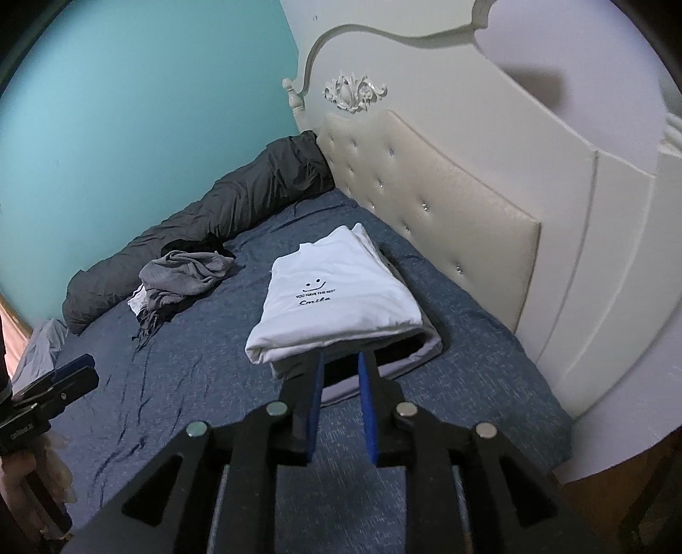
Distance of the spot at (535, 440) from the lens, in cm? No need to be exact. 21 cm
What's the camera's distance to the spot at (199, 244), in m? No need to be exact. 0.78 m
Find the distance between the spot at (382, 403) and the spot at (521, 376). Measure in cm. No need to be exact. 31 cm
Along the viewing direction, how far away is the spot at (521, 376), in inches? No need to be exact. 11 in
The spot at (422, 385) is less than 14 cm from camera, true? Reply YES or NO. NO
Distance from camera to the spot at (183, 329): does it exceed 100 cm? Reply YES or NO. NO
